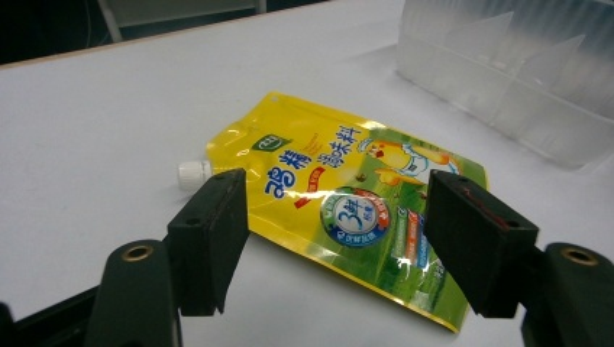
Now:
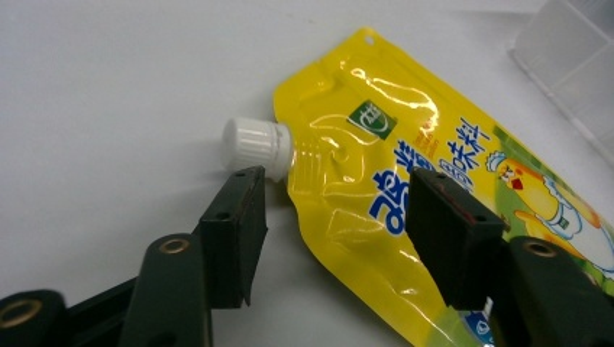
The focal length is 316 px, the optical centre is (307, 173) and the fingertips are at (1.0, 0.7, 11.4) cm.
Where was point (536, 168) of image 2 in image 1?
[400, 140]
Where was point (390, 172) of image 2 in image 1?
[275, 167]
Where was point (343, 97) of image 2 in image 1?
[252, 136]
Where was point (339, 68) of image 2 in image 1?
[252, 121]
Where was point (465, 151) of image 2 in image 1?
[343, 145]
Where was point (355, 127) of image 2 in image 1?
[257, 151]
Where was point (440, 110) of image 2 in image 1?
[324, 125]
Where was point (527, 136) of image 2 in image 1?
[410, 123]
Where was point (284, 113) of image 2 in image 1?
[213, 155]
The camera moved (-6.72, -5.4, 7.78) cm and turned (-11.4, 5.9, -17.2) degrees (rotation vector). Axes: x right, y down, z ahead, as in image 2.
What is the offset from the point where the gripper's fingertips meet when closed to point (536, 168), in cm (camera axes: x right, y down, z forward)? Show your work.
Same point in image 1: (400, 140)
Lens distortion: small
Corrected for the turn = (400, 140) rotated by (11.4, -5.9, 17.2) degrees = (383, 102)
Parallax in x = 383 − 536 = -153 px
Pixels from centre = 383 − 307 = 76 px
Depth = (focal length × move right − pixels from centre × move ahead) ÷ parallax = (316 × (-6.72) − 76 × 7.78) ÷ (-153) = (-2123.52 − 591.28) ÷ (-153) = -2714.8 ÷ (-153) = 17.7 cm
Right of the camera ≈ 13.0 cm
Down from the camera ≈ -0.3 cm
Offset = (right, down, depth) − fingertips = (13.0, -0.3, 17.7) − (1.0, 0.7, 11.4) = (12.0, -1.0, 6.3) cm
Would closing now pinch that exact spot? no
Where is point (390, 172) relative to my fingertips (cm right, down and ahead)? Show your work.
Same point in image 1: (275, 167)
Lens distortion: small
Corrected for the turn = (275, 167) rotated by (11.4, -5.9, 17.2) degrees = (254, 89)
Parallax in x = 254 − 390 = -136 px
Pixels from centre = 254 − 307 = -53 px
Depth = (focal length × move right − pixels from centre × move ahead) ÷ parallax = (316 × (-6.72) − (-53) × 7.78) ÷ (-136) = (-2123.52 − (-412.34)) ÷ (-136) = -1711.18 ÷ (-136) = 12.6 cm
Right of the camera = (x − centre x) × depth ÷ focal length = (390 − 307) × 12.6 ÷ 316 = 3.3 cm
Down from the camera = (y − centre y) × depth ÷ focal length = (172 − 173) × 12.6 ÷ 316 = 0.0 cm
Offset = (right, down, depth) − fingertips = (3.3, 0.0, 12.6) − (1.0, 0.7, 11.4) = (2.3, -0.7, 1.2) cm
Would closing now pinch that exact spot? maybe
